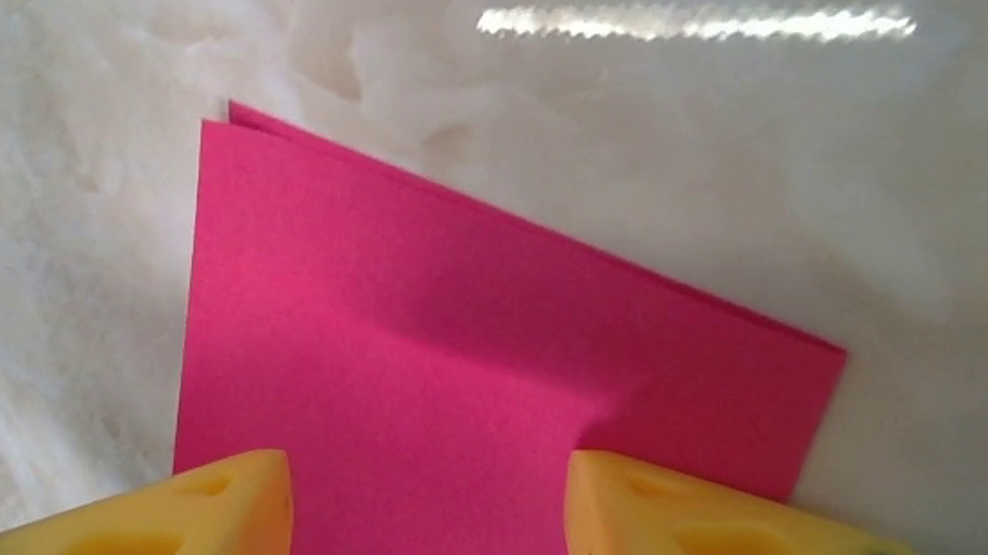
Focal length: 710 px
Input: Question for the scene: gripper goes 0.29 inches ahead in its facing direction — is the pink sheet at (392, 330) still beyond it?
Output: yes
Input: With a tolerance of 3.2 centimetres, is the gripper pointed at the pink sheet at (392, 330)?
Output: yes
